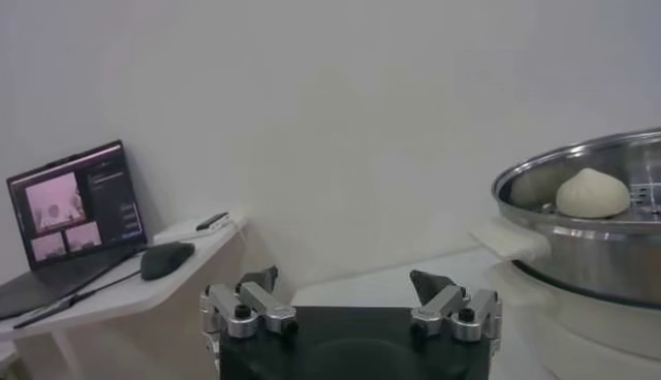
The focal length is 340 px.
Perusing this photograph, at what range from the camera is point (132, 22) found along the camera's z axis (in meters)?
0.735

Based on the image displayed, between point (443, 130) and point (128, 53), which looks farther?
point (128, 53)

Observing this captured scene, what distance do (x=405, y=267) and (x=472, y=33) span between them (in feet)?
1.603

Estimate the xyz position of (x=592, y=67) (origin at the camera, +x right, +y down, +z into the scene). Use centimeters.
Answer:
(47.6, -22.6, 61.4)

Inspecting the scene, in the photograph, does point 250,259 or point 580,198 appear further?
point 250,259

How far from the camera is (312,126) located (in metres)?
0.725

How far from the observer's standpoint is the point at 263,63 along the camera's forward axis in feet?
2.336

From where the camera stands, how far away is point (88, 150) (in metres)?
0.816

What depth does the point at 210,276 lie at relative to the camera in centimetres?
84.2

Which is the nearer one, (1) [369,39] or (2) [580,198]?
(2) [580,198]

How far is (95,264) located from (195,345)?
13.48 inches

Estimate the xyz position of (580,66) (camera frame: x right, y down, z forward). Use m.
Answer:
(0.458, -0.229, 0.618)

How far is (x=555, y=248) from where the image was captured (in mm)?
309

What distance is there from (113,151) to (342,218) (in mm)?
556

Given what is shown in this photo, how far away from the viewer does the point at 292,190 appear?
763 millimetres

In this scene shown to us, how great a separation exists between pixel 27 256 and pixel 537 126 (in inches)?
48.26

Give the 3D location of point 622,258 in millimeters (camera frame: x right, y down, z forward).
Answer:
(231, 53, 268)

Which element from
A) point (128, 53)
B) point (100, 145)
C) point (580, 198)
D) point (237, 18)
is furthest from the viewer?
point (100, 145)

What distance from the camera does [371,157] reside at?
72.1cm

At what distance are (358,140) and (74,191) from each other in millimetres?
692

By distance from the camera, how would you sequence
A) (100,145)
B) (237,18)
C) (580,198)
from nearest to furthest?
(580,198), (237,18), (100,145)

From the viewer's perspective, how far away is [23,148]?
841 millimetres

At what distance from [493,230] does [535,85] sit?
0.422m
